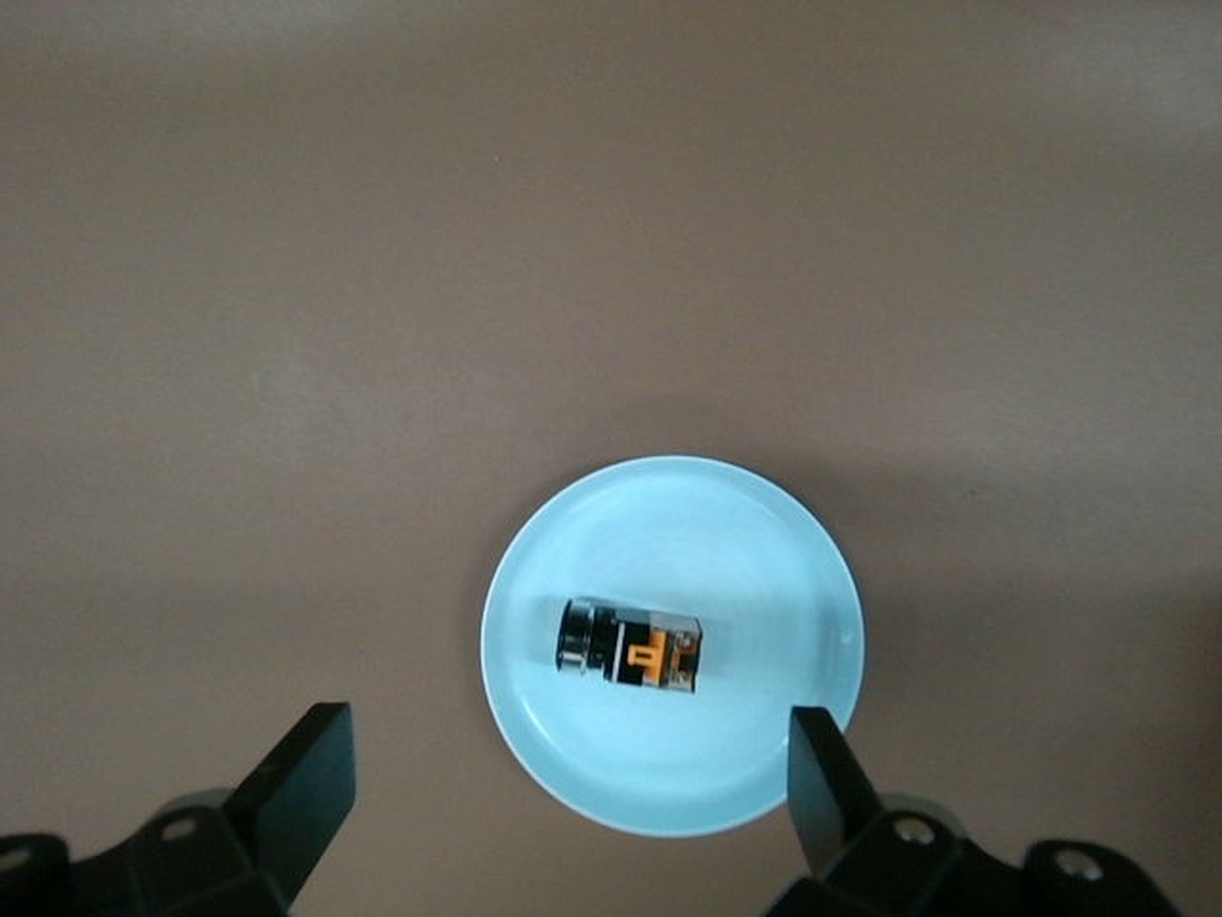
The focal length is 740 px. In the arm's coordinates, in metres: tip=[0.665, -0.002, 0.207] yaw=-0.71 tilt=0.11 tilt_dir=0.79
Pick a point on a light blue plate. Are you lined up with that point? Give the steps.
Light blue plate: at (669, 533)
Spot straight below the gripper: (594, 602)
Offset right in the picture ~ 0.037 m
Offset up in the picture ~ 0.032 m
Picture right, in the arm's axes = (cos(yaw), sin(yaw)) = (cos(-0.71), sin(-0.71)) = (0.758, -0.652)
Picture up, in the arm's axes = (-sin(yaw), cos(yaw)) = (0.652, 0.758)
Move = offset right * picture right + offset up * picture up = 0.037 * (0.758, -0.652) + 0.032 * (0.652, 0.758) = (0.049, 0.000) m
Target = tip + move = (0.665, -0.002) + (0.049, 0.000) = (0.714, -0.002) m
Length of the move = sqrt(0.049**2 + 0.000**2) = 0.049 m
Lined up (within 0.02 m)? 0.049 >= 0.02, so no
